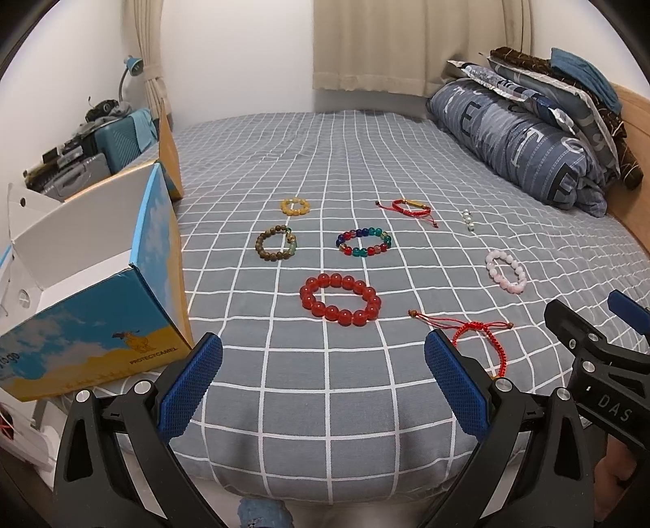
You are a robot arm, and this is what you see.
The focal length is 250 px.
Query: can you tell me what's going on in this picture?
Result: several beaded and corded bracelets are spread out on a checked sheet, with an open box to the left and black gripper jaws with blue pads in front.
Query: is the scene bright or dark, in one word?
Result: bright
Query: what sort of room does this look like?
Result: it looks like a bedroom with curtains along the back wall.
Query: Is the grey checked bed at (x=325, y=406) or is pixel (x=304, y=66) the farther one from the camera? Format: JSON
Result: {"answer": "pixel (x=304, y=66)"}
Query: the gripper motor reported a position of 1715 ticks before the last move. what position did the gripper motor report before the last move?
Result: 1715 ticks
